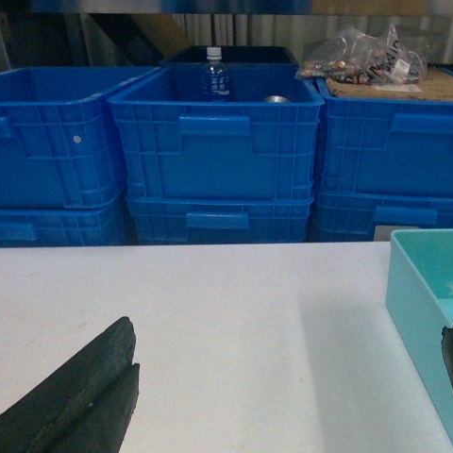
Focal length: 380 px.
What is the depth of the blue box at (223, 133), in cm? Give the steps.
True span: about 28.5 cm
Opposite edges: (122, 133), (315, 133)
Span in pixels = 315 - 122 = 193 px
Distance = focal length * true span / span in pixels = 380 * 28.5 / 193 = 56.1 cm
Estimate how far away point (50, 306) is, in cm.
47.3
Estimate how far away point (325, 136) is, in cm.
61.3
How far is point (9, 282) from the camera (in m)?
0.511
